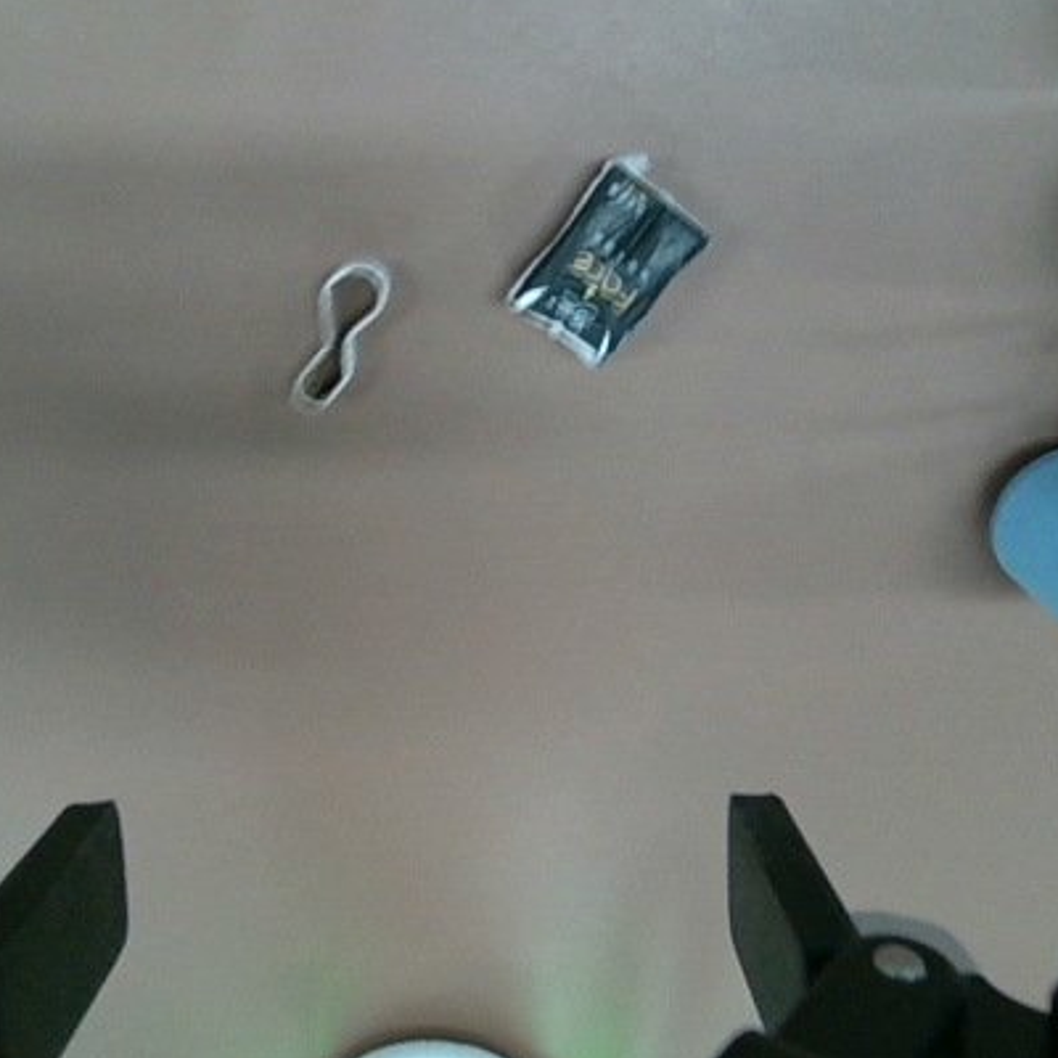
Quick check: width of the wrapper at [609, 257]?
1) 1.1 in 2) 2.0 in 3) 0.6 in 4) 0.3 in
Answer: 2
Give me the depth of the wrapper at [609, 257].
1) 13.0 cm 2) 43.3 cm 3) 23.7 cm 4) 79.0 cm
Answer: 2
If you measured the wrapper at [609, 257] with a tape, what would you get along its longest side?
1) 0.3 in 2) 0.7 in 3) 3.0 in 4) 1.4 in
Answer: 3
